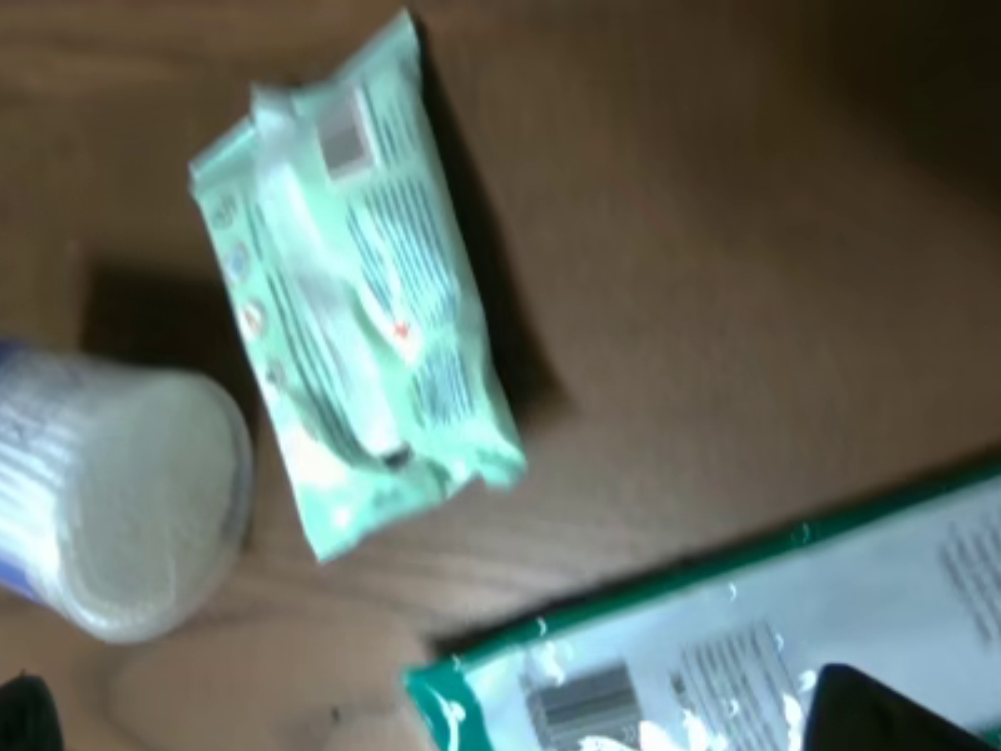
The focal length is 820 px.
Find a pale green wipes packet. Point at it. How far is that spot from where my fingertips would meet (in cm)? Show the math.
Where the fingertips would meet: pixel (416, 745), depth ≈ 9.5 cm
Pale green wipes packet: pixel (316, 186), depth ≈ 22.3 cm
Forward = object depth - fingertip depth = 22.3 - 9.5 = 12.8 cm
Right of the fingertips ≈ -2.8 cm
Down from the fingertips ≈ -10.6 cm
Total distance = sqrt(forward^2 + right^2 + down^2) = sqrt(12.8^2 + (-2.8)^2 + (-10.6)^2) = 16.9 cm
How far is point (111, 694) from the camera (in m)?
0.314
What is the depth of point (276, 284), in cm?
23.0
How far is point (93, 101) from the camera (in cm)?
28.0
